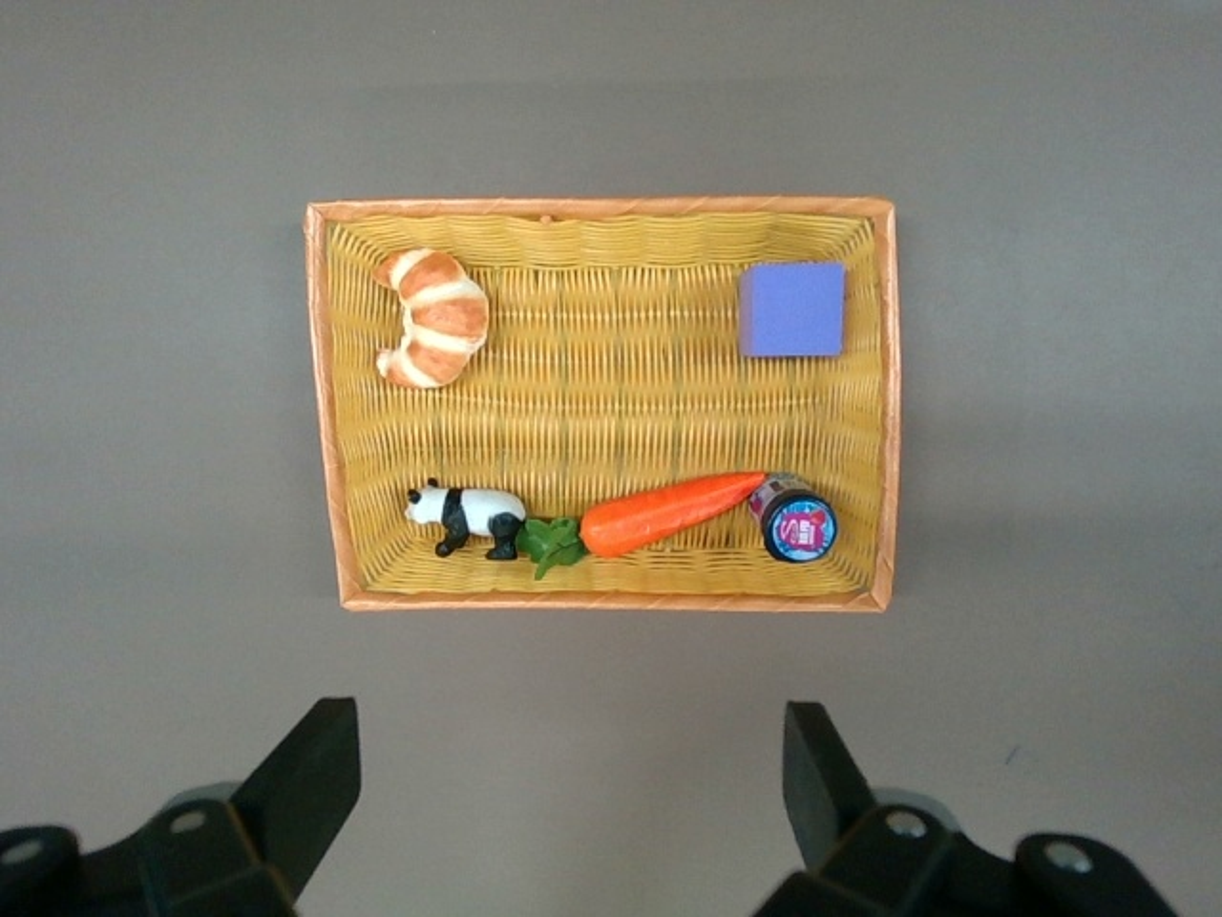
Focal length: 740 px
The overall length of the basket works out to 39.5 centimeters.
The width across the basket works out to 27.7 centimeters.
The z-distance from the camera to the block is 49.2 centimeters.
